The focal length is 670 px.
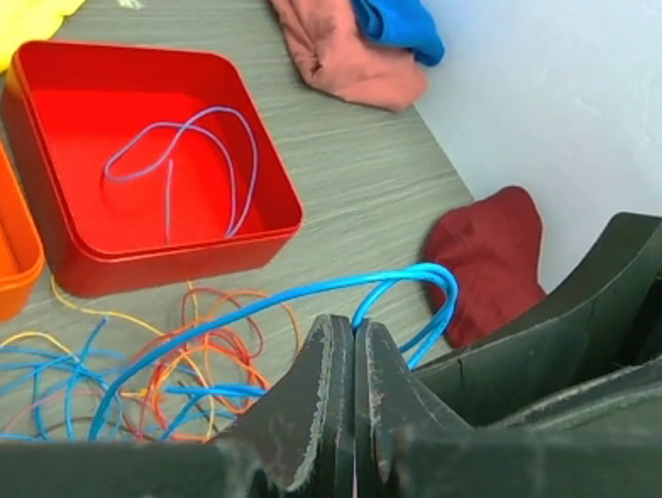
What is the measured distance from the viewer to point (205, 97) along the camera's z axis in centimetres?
61.6

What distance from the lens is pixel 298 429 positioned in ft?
0.28

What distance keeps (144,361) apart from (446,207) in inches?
15.98

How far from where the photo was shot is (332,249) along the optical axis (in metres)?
0.62

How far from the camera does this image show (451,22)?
81.1cm

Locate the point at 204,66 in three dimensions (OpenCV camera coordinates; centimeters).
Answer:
(-11.0, -15.9, 58.7)

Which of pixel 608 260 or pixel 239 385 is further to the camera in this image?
pixel 239 385

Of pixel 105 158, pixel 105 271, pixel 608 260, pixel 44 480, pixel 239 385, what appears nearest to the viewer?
pixel 44 480

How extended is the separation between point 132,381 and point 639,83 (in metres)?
0.56

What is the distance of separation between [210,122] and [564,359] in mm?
474

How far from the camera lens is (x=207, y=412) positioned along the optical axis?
1.553 ft

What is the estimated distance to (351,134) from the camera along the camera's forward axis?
720 millimetres

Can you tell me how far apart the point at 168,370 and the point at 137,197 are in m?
0.15

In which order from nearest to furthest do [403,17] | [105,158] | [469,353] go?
1. [469,353]
2. [105,158]
3. [403,17]

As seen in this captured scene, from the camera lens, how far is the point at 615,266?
0.21 meters

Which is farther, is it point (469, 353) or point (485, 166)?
point (485, 166)

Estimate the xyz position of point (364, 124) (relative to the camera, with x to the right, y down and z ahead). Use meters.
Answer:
(0.038, -0.139, 0.743)

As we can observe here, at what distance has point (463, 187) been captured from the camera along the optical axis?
2.574 ft

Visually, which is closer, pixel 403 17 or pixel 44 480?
pixel 44 480

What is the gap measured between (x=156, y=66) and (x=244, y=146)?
97mm

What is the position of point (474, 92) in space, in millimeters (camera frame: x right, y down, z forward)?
(176, -191, 806)

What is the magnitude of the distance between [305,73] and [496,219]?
0.841 ft

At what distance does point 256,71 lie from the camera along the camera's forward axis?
690 mm
